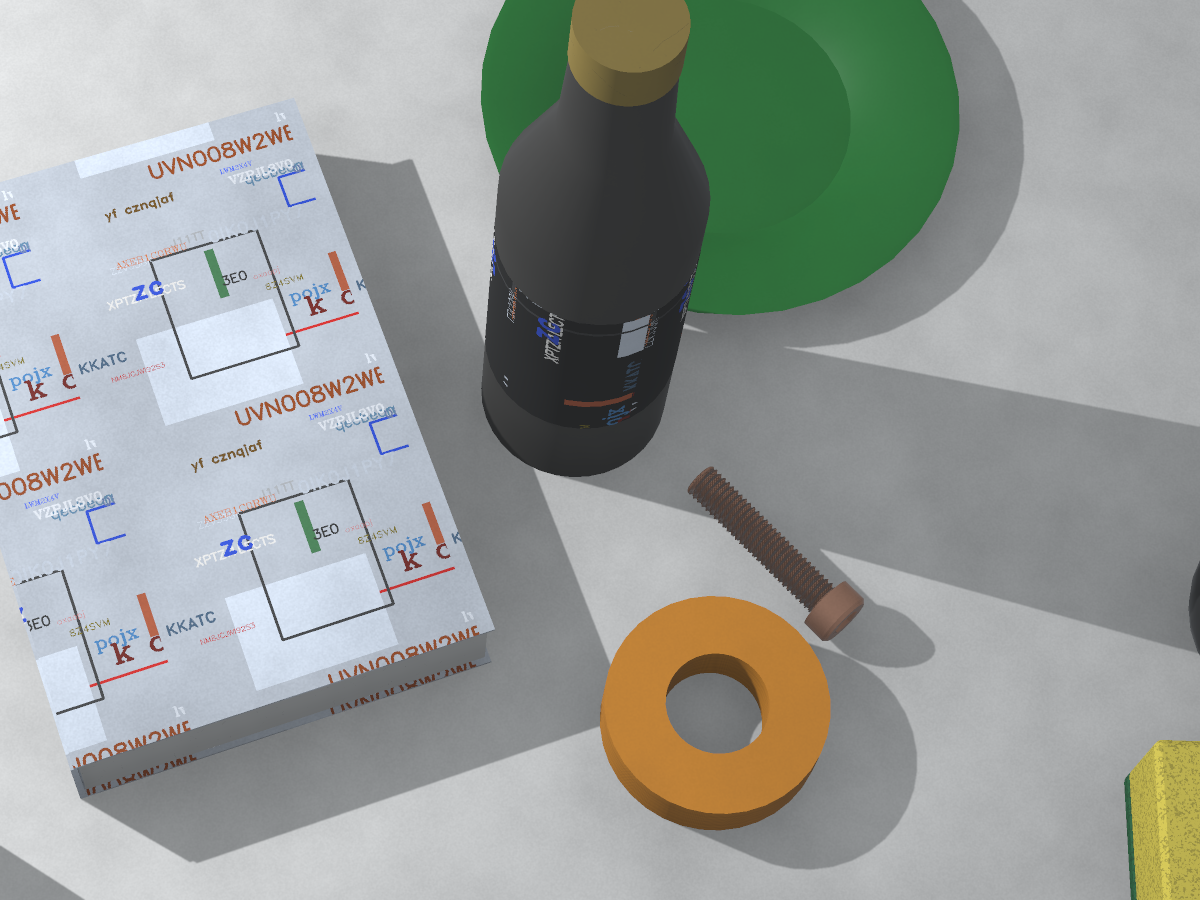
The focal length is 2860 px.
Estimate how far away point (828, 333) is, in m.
0.95
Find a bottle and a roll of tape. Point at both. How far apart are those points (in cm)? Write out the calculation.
Bottle: at (595, 248), depth ≈ 78.1 cm
Roll of tape: at (737, 655), depth ≈ 88.0 cm
Difference across the image ≈ 12.6 cm
Depth difference = 88.0 − 78.1 = 9.9 cm
Total distance = √(difference across the image² + depth difference²) = √(12.6² + 9.9²) = 16.0 cm
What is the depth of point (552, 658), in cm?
89.6
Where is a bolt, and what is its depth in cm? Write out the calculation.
Pixel: (778, 556)
Opposite edges: (698, 475), (847, 624)
Size in pixels = √((847 − 698)² + (624 − 475)²) = 211 px
Real size ≈ 6.7 cm
Distance = focal length × real size ÷ size in pixels = 2860 × 6.7 ÷ 211 = 90.8 cm
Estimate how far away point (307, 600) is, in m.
0.86
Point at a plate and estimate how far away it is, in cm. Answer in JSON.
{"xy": [776, 133], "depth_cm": 96.9}
